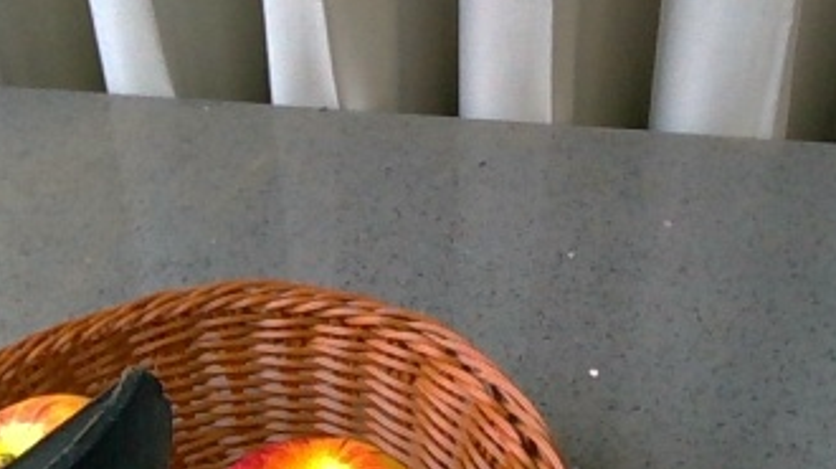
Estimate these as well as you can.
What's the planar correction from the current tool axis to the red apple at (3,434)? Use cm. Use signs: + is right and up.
-16, -16
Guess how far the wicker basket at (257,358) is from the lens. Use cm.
40
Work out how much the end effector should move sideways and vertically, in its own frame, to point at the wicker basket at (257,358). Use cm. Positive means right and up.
-10, -19
